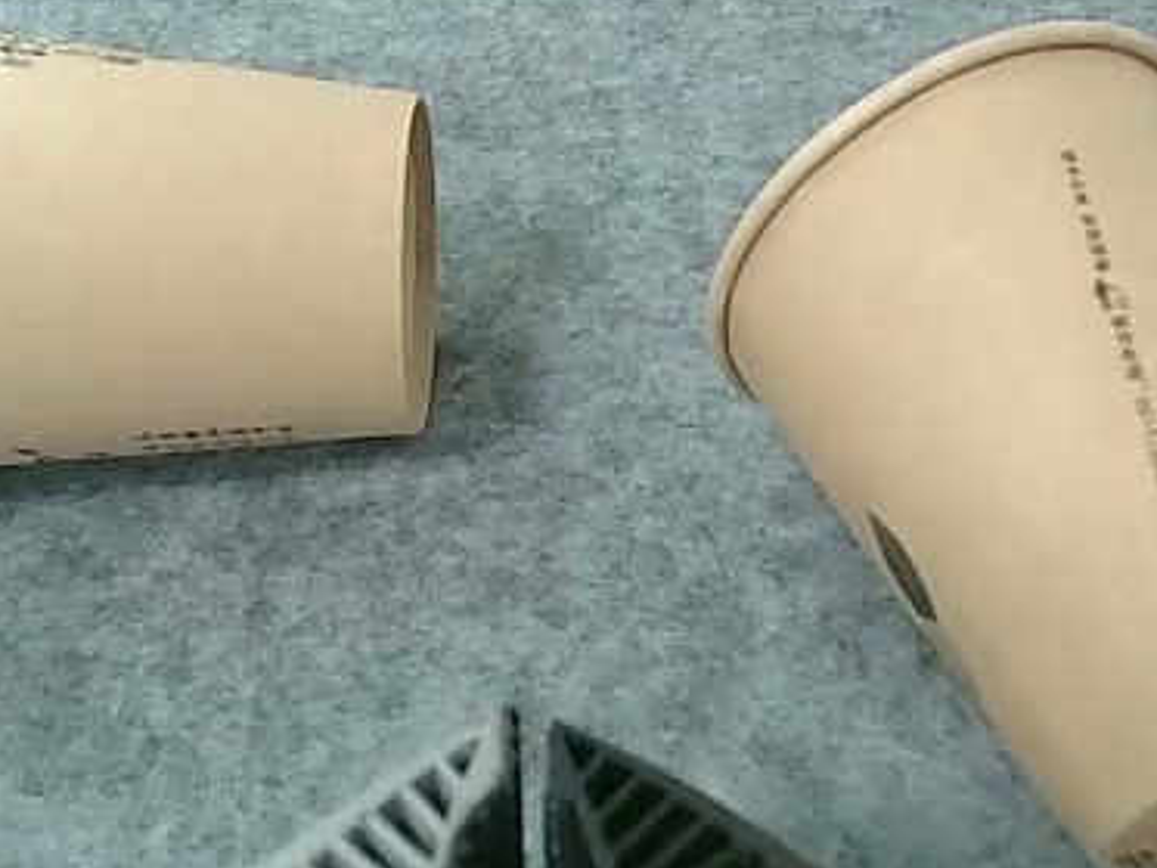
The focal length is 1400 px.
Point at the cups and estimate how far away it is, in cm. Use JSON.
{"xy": [79, 240], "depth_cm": 18.6}
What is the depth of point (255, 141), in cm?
19.2
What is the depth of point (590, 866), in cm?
11.4
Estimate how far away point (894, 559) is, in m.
0.170
